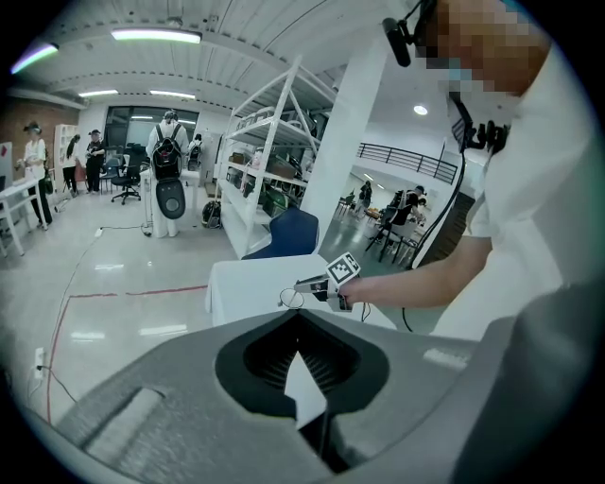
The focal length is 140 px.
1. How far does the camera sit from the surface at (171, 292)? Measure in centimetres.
94.8cm.
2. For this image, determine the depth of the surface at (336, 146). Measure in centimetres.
105.2cm.
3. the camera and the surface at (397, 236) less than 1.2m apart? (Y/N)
N.
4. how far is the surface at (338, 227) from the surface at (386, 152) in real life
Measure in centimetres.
481.0cm.
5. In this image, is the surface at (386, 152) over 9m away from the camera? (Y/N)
N.
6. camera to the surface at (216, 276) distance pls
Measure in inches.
20.1in.
